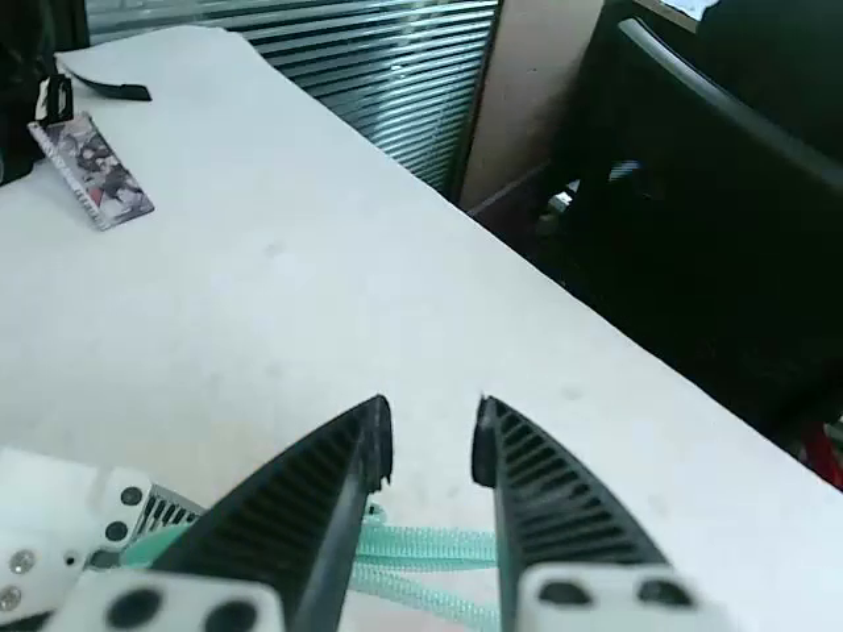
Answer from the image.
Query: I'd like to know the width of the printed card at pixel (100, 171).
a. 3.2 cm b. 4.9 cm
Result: b
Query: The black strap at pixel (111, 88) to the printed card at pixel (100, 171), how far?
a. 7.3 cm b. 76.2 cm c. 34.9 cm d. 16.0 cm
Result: d
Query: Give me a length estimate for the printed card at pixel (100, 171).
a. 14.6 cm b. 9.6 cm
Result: b
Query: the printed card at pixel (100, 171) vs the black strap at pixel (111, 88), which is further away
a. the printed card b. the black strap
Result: b
